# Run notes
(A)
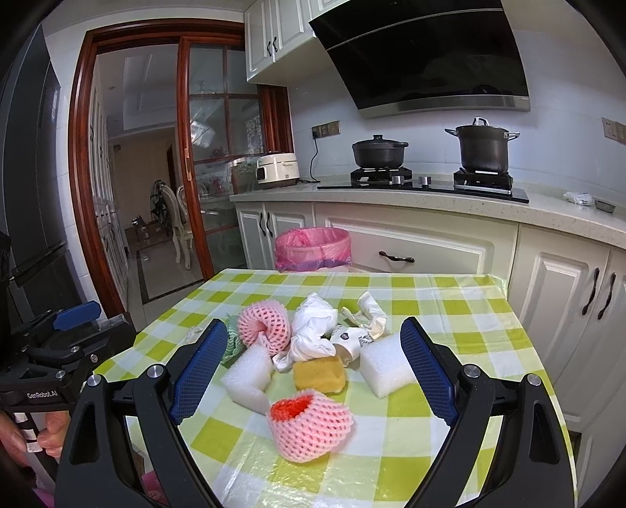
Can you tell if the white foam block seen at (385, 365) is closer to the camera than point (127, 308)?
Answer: Yes.
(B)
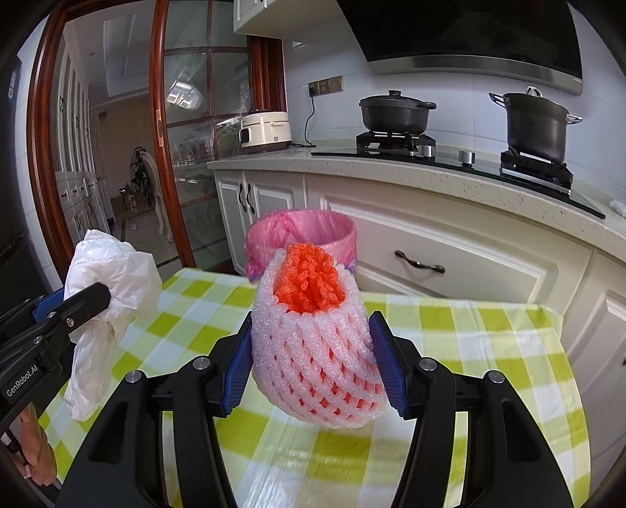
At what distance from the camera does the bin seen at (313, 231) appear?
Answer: 62.6 centimetres.
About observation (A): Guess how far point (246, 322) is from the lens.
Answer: 34.5 centimetres.
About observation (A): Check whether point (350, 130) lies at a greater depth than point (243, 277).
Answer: Yes.
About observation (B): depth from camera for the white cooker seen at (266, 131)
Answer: 111.2 centimetres.
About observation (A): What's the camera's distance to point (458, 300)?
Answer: 44.8 centimetres.
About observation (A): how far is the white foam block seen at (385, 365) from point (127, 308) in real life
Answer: 239.0 centimetres.
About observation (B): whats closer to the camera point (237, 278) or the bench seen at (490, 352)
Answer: The bench seen at (490, 352).
